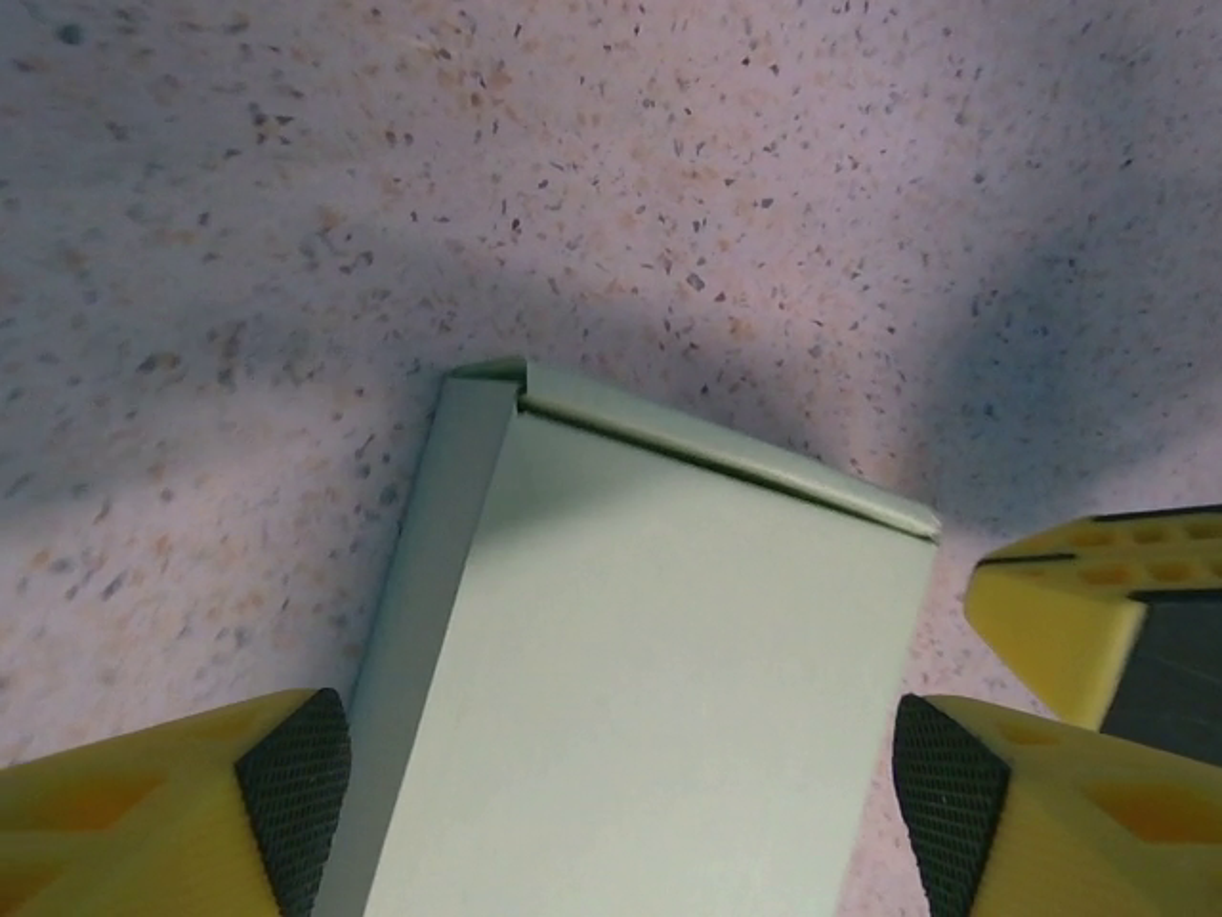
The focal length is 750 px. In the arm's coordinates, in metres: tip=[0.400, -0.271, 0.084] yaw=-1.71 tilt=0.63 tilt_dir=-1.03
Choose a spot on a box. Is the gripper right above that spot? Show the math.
Box: pixel (631, 682)
Where the gripper would land: (521, 649)
Offset right in the picture ≈ 0.020 m
Offset up in the picture ≈ -0.009 m
Picture right, in the arm's axes = (cos(yaw), sin(yaw)) = (cos(-1.71), sin(-1.71)) = (-0.139, -0.990)
Picture up, in the arm's axes = (-sin(yaw), cos(yaw)) = (0.990, -0.139)
Move = offset right · picture right + offset up · picture up = 0.020 · (-0.139, -0.990) + (-0.009) · (0.990, -0.139) = (-0.012, -0.019) m
Target = tip + move = (0.400, -0.271) + (-0.012, -0.019) = (0.388, -0.290) m
Distance to move = √((-0.012)² + (-0.019)²) = 0.022 m
Lined up (within 0.02 m)? 0.022 ≥ 0.02, so no
